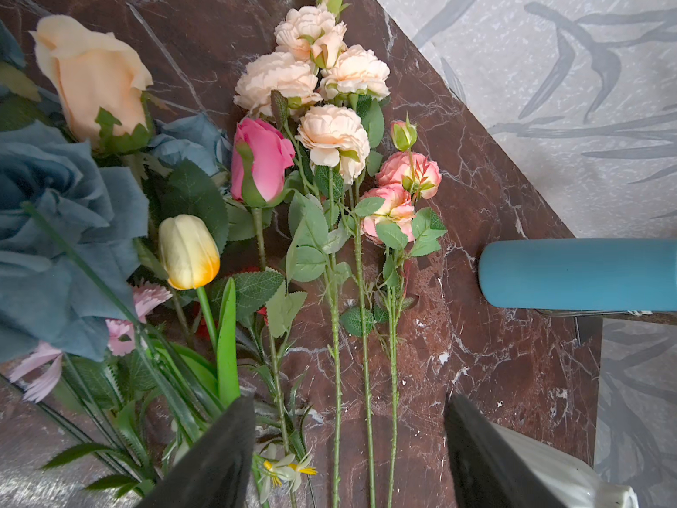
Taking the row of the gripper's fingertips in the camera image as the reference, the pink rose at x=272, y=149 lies above it.
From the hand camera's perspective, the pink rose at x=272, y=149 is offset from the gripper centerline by 51 mm up.
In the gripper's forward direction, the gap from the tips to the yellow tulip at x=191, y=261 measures 92 mm.
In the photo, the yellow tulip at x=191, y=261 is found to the left of the gripper.
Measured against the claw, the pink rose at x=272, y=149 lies left.
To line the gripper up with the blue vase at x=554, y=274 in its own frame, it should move 262 mm right and 113 mm down.
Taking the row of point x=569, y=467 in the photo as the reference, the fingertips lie above it.
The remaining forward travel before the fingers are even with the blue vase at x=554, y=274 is 257 mm.
